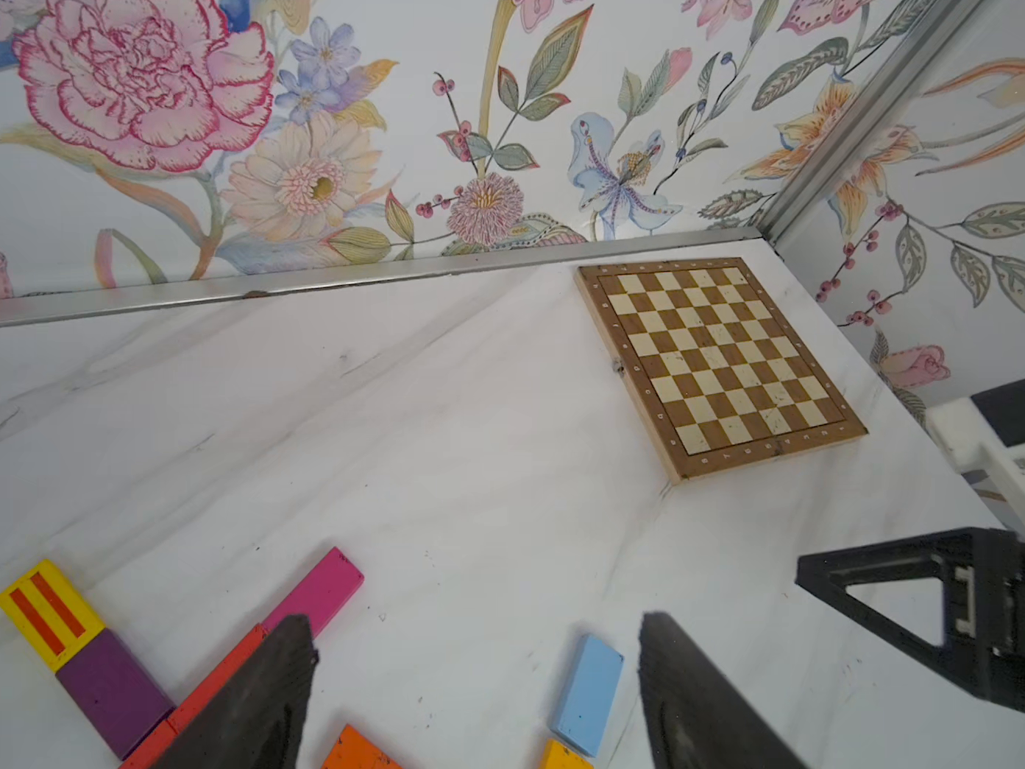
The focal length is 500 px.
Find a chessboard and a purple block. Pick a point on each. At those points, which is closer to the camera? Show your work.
Chessboard: pixel (736, 398), depth: about 49.4 cm
Purple block: pixel (113, 689), depth: about 27.1 cm
Comparison: 27.1 < 49.4
Closer to the camera: purple block
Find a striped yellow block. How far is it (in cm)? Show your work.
Location: (54, 619)
Opposite edges: (20, 577), (80, 649)
Size in pixels = sqrt((80 - 20)^2 + (649 - 577)^2) = 94 px
Physical size: about 5.5 cm
Depth = focal length * physical size / size in pixels = 500 * 5.5 / 94 = 29.3 cm
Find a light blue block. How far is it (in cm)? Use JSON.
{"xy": [580, 722], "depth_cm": 31.2}
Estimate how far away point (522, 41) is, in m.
0.425
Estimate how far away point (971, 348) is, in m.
0.562
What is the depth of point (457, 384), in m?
0.449
